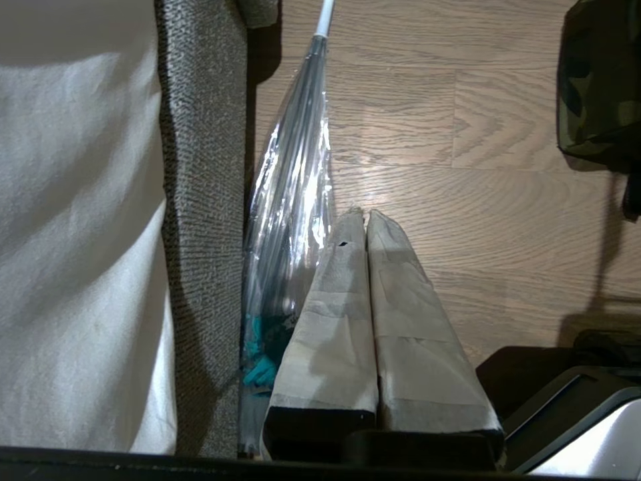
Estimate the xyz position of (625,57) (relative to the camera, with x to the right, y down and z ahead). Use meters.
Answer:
(0.315, -0.189, 0.444)

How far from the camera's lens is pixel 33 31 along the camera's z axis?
0.466 feet

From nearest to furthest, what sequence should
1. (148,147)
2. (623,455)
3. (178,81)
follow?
(148,147) < (178,81) < (623,455)

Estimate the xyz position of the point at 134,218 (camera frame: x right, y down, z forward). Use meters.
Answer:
(-0.094, -0.011, 0.219)

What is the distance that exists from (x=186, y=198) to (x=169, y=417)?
0.443ft

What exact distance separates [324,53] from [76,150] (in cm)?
45.4

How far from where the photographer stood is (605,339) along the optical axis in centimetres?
52.0

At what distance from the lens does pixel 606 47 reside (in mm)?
475

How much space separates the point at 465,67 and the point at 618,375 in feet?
1.348

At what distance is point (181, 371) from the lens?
0.282 m

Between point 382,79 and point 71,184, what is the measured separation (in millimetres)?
494

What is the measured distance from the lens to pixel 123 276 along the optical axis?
0.673 feet

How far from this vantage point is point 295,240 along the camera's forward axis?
1.722 feet

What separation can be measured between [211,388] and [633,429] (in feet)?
1.084

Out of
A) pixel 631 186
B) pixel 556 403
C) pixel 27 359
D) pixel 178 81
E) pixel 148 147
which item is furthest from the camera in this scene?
pixel 631 186

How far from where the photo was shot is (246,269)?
52.2 cm

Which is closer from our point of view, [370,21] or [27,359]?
[27,359]

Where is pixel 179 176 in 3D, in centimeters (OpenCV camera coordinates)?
(-9.0, -4.1, 27.8)

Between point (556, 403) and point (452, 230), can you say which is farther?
point (452, 230)

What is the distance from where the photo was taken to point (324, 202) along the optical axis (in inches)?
22.04

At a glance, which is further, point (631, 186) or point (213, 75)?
point (631, 186)

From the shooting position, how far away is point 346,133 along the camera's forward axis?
582 millimetres

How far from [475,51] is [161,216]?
1.654 feet
